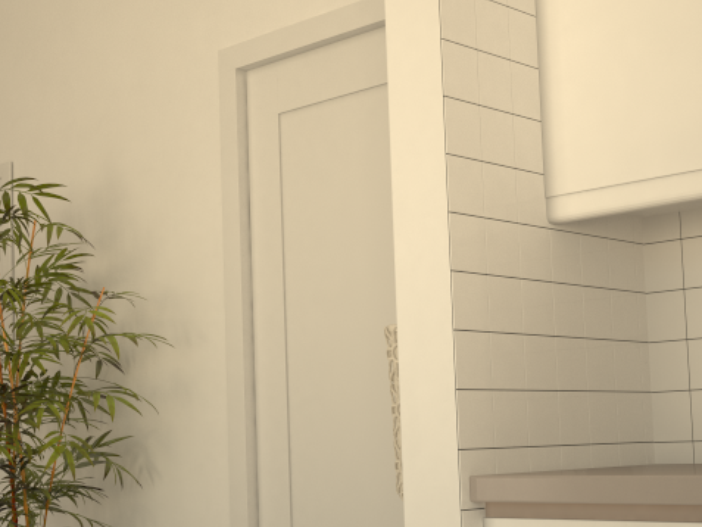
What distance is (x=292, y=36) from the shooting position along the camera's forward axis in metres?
3.29

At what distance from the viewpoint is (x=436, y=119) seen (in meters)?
2.17

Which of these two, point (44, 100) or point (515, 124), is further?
point (44, 100)

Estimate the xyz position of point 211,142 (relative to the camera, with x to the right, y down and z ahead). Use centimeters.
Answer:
(-37, -32, 348)

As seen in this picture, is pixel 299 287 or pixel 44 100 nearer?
pixel 299 287

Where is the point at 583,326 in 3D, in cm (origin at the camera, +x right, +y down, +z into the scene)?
(42, 11, 240)

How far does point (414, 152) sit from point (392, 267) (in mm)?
887

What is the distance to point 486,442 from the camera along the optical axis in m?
2.14

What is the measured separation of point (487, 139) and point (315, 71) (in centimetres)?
111

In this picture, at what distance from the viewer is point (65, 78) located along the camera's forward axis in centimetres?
395

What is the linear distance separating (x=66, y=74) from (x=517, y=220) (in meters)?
2.09

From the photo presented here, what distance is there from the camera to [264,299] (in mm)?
3337

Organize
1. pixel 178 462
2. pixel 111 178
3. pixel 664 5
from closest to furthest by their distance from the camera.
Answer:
pixel 664 5
pixel 178 462
pixel 111 178

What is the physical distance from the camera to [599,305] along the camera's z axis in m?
2.45

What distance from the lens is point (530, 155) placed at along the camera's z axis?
233 centimetres

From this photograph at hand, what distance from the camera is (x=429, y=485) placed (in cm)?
212

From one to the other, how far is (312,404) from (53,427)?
1049mm

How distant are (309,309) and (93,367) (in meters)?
0.85

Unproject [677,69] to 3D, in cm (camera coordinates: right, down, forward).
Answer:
(53, -32, 219)

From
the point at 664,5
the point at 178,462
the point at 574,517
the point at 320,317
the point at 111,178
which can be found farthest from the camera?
the point at 111,178

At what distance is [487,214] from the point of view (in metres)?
2.22

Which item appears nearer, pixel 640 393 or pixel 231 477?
pixel 640 393

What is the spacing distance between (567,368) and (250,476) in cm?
119
